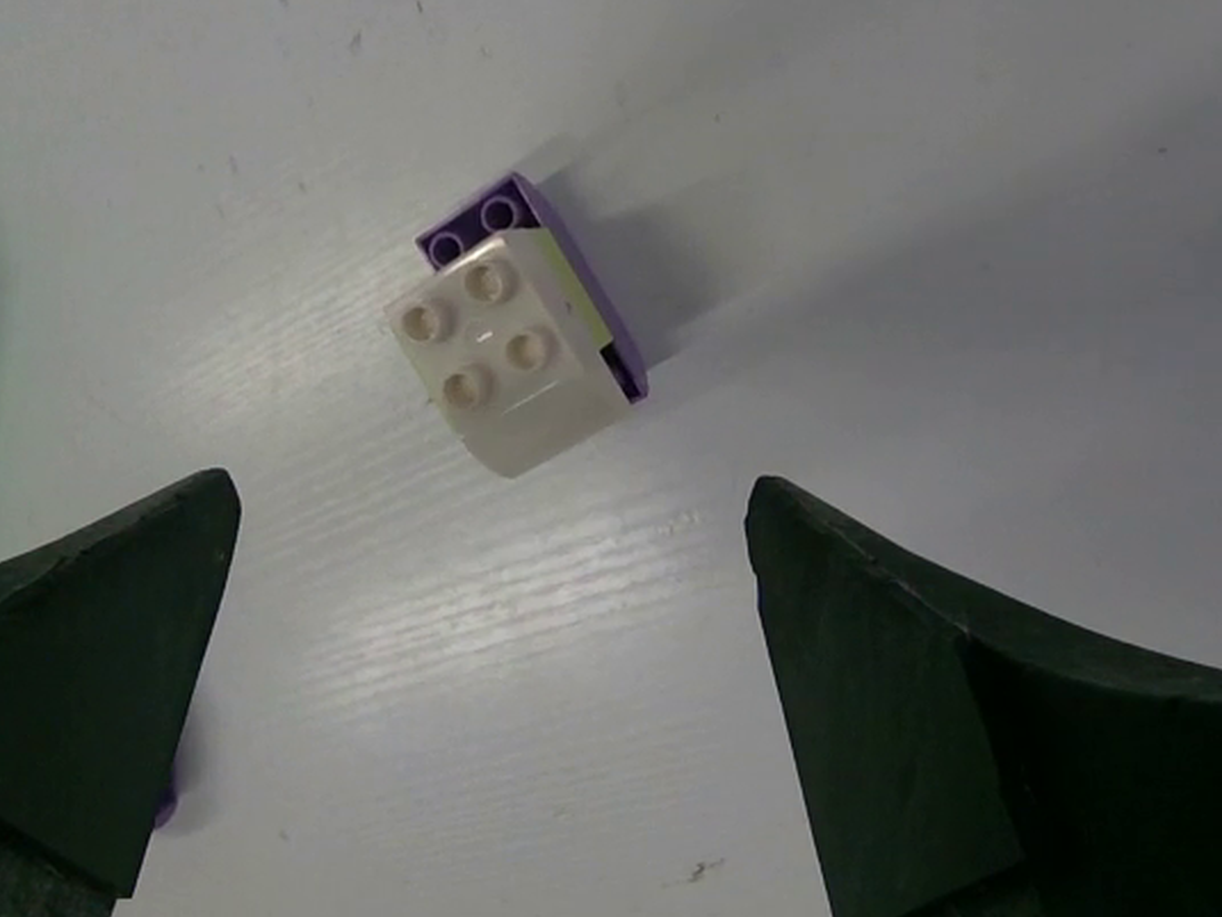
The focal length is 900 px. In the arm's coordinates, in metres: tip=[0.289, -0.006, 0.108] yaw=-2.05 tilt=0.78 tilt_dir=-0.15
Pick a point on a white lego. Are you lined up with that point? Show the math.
White lego: at (498, 329)
Going straight down, the gripper lands at: (558, 441)
Error right in the image ≈ -0.012 m
Error up in the image ≈ 0.024 m
Image right, in the arm's axes = (cos(yaw), sin(yaw)) = (cos(-2.05), sin(-2.05)) = (-0.461, -0.887)
Image up, in the arm's axes = (-sin(yaw), cos(yaw)) = (0.887, -0.461)
Move = error right × image right + error up × image up = -0.012 × (-0.461, -0.887) + 0.024 × (0.887, -0.461) = (0.027, 0.000) m
Goal = tip + move = (0.289, -0.006) + (0.027, 0.000) = (0.316, -0.006) m
Distance to move = √(0.027² + 0.000²) = 0.027 m
Lined up (within 0.02 m)? 0.027 ≥ 0.02, so no
